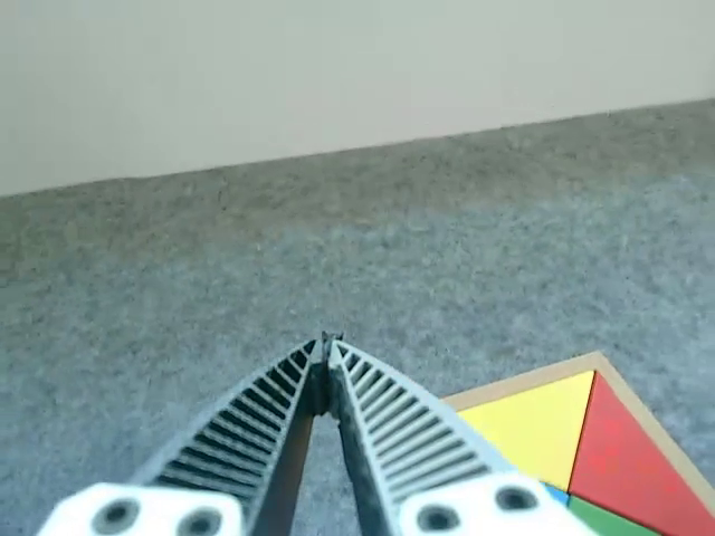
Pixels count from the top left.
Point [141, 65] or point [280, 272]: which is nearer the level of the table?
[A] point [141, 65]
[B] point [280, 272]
[B] point [280, 272]
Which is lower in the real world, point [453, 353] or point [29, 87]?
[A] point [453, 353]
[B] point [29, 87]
[A] point [453, 353]
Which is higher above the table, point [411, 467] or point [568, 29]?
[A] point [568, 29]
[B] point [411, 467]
[B] point [411, 467]
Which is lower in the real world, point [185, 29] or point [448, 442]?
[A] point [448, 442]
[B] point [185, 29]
[B] point [185, 29]
